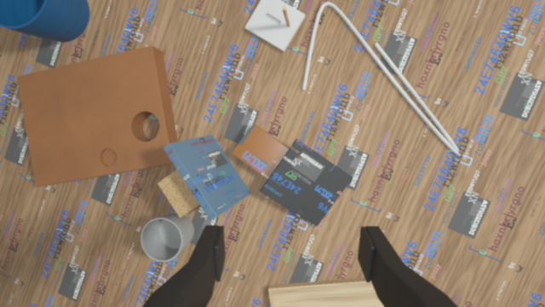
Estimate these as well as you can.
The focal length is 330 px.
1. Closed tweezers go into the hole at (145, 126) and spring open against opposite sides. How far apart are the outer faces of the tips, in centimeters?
4.1
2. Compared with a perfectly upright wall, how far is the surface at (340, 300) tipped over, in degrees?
90
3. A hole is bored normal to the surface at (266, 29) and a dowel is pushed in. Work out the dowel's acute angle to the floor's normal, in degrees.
0
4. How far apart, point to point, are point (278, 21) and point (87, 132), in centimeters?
30.3
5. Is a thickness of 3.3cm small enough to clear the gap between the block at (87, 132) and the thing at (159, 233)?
yes
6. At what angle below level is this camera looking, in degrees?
81
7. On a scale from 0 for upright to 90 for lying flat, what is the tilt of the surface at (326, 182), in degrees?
74
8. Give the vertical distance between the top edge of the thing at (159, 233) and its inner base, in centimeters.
4.1
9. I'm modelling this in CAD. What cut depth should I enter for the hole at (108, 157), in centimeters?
0.5
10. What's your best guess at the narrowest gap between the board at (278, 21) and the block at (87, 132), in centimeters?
12.4
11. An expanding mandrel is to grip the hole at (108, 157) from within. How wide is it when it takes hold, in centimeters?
2.5
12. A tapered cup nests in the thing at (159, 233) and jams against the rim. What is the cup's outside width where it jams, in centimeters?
5.4
